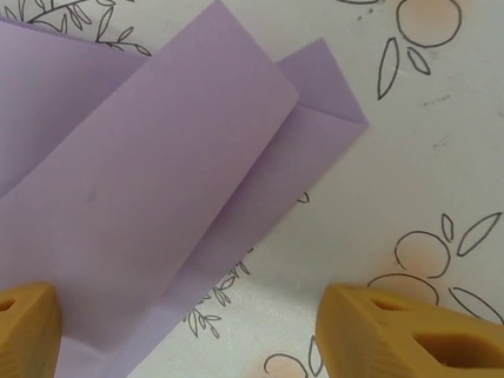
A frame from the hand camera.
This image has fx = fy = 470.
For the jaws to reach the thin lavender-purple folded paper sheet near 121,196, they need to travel 14 millimeters left, 24 millimeters up and 4 millimeters forward.
